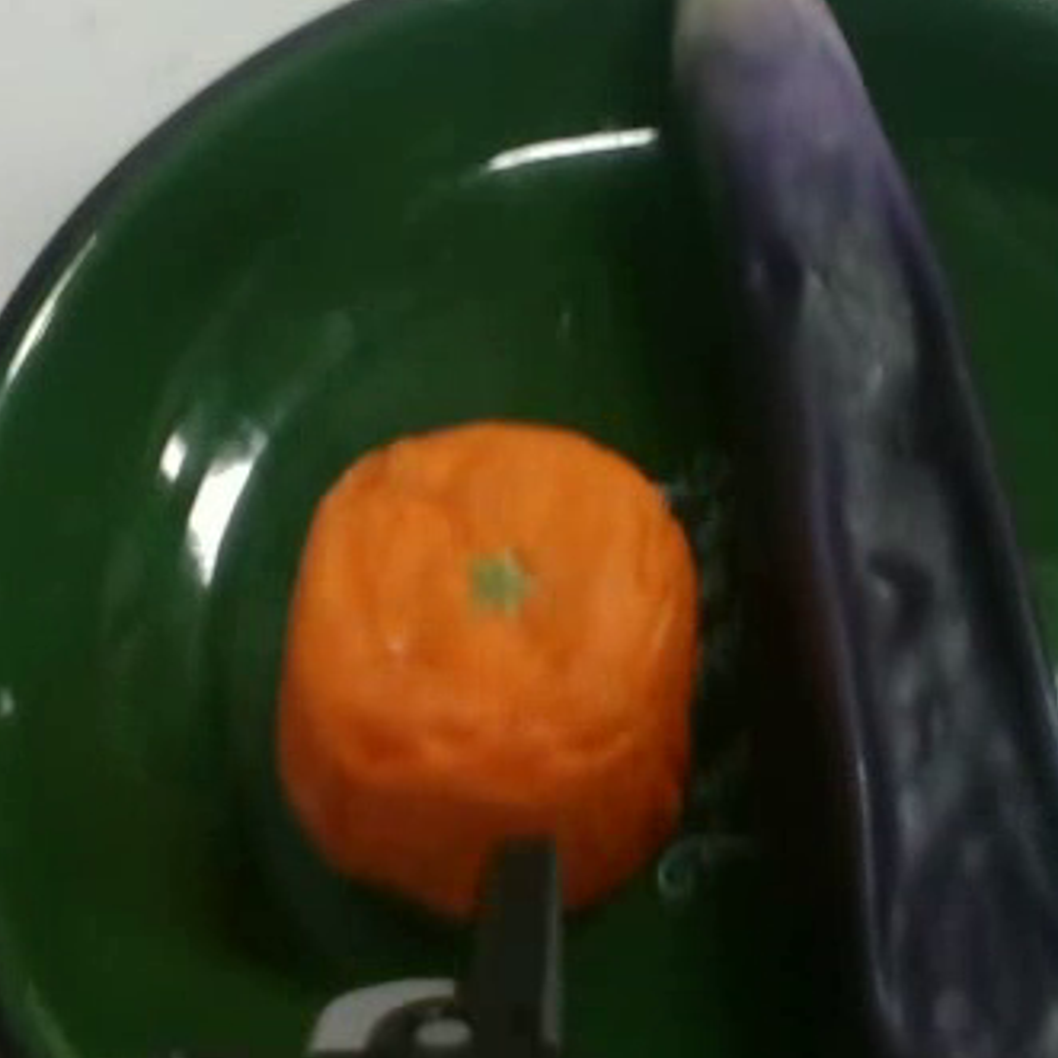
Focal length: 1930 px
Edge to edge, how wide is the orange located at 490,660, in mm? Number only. 53
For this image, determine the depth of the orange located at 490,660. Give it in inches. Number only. 9.2
